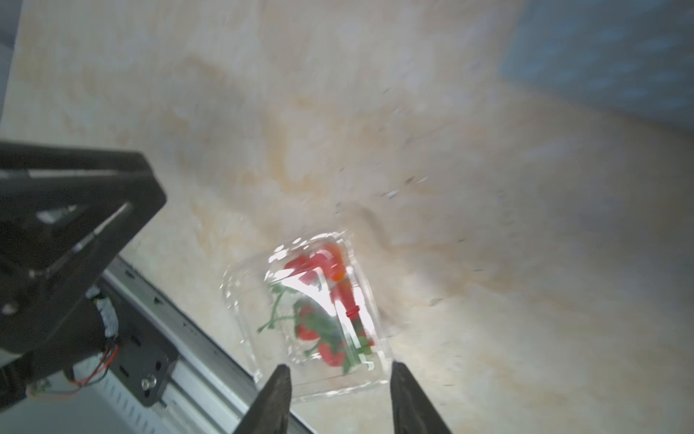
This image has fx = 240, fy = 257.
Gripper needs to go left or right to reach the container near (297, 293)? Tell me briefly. Going by the photo, left.
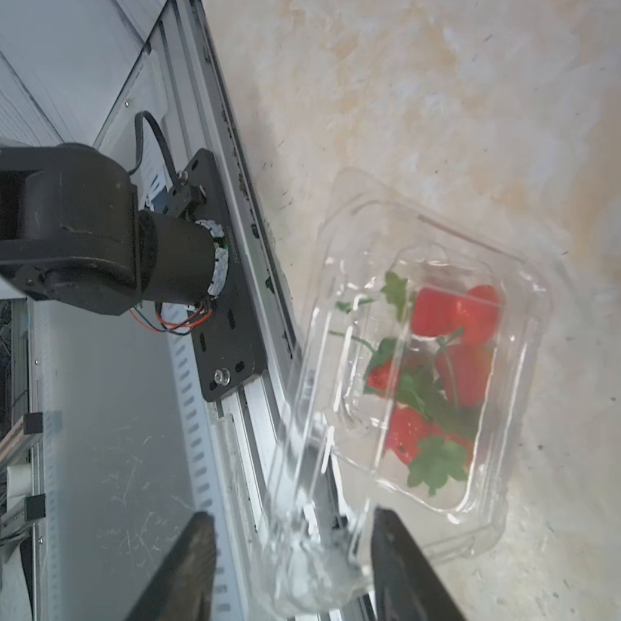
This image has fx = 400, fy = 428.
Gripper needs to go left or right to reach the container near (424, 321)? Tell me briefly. Going by the photo, right.
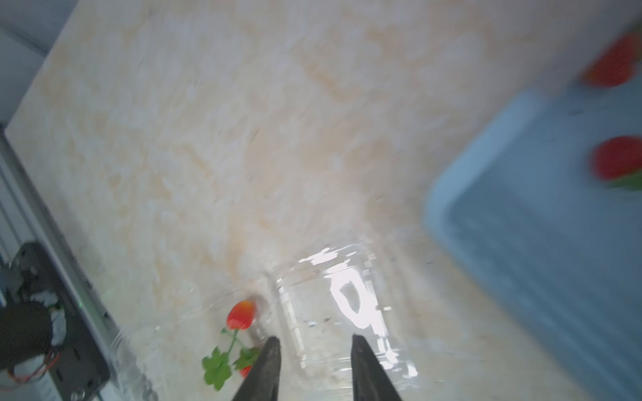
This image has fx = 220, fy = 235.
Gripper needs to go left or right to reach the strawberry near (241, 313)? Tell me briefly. Going by the photo, left.
